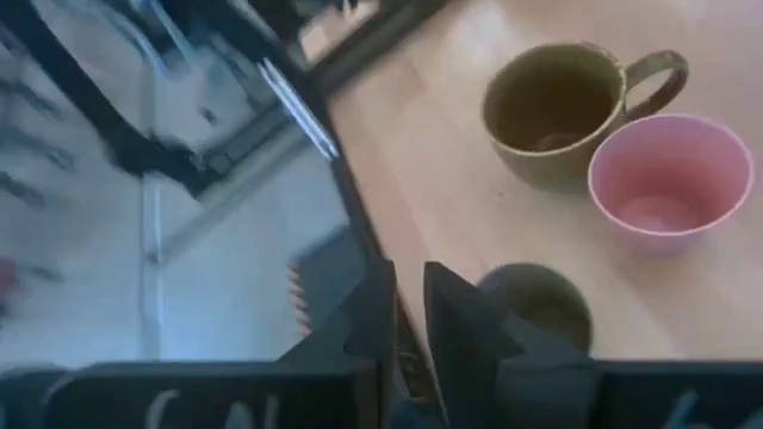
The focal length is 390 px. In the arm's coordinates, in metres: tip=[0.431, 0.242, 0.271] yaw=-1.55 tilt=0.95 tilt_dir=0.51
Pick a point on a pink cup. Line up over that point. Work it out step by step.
Pink cup: pixel (671, 162)
Spot straight below the gripper: (577, 358)
Offset right in the picture ~ 0.097 m
Offset up in the picture ~ 0.123 m
Picture right, in the arm's axes = (cos(yaw), sin(yaw)) = (cos(-1.55), sin(-1.55)) = (0.021, -1.000)
Picture up, in the arm's axes = (-sin(yaw), cos(yaw)) = (1.000, 0.021)
Move = offset right * picture right + offset up * picture up = 0.097 * (0.021, -1.000) + 0.123 * (1.000, 0.021) = (0.125, -0.094) m
Goal = tip + move = (0.431, 0.242) + (0.125, -0.094) = (0.556, 0.148) m
Length of the move = sqrt(0.125**2 + (-0.094)**2) = 0.156 m
Lined up before moving (within 0.02 m)? 0.156 >= 0.02, so no
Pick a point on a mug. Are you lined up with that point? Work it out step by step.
Mug: pixel (554, 109)
Spot straight below the gripper: (577, 358)
Offset right in the picture ~ 0.030 m, ignoring height (the point only appears left of the landing spot because of the viewpoint)
Offset up in the picture ~ 0.205 m
Picture right, in the arm's axes = (cos(yaw), sin(yaw)) = (cos(-1.55), sin(-1.55)) = (0.021, -1.000)
Picture up, in the arm's axes = (-sin(yaw), cos(yaw)) = (1.000, 0.021)
Move = offset right * picture right + offset up * picture up = 0.030 * (0.021, -1.000) + 0.205 * (1.000, 0.021) = (0.206, -0.026) m
Goal = tip + move = (0.431, 0.242) + (0.206, -0.026) = (0.637, 0.216) m
Length of the move = sqrt(0.206**2 + (-0.026)**2) = 0.208 m
Lined up (within 0.02 m)? 0.208 >= 0.02, so no
